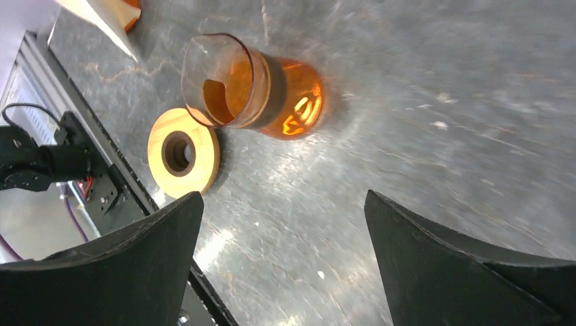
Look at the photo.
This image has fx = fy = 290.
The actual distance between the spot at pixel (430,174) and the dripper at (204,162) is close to 26 cm.
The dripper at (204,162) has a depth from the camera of 37 cm.
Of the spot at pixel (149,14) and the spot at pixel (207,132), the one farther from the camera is the spot at pixel (149,14).
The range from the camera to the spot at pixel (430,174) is 28 cm.
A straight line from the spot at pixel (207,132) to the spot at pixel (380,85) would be 21 cm long.
